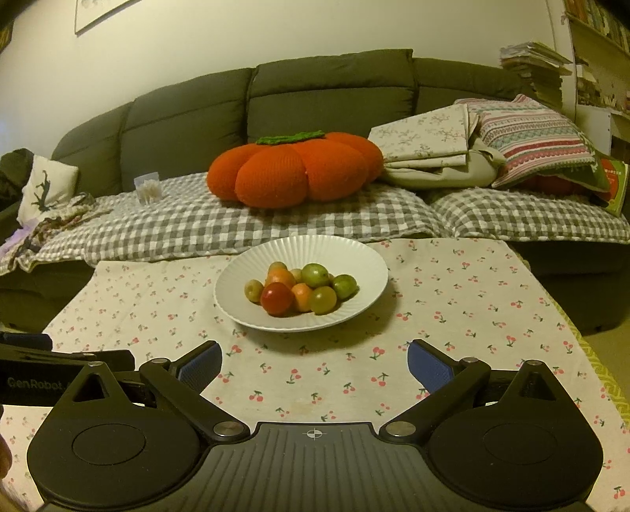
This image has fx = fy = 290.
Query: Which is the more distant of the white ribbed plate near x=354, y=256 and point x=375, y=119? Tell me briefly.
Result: Point x=375, y=119 is deeper.
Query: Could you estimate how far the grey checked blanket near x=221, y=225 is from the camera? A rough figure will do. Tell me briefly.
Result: It's 51 centimetres away.
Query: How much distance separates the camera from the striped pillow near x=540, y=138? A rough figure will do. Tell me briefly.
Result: That's 47 centimetres.
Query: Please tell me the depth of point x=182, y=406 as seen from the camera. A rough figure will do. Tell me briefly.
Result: Approximately 6 centimetres.
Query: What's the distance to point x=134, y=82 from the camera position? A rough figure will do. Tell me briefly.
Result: Estimated at 96 centimetres.
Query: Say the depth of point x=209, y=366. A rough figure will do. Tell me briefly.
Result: I'd estimate 11 centimetres.
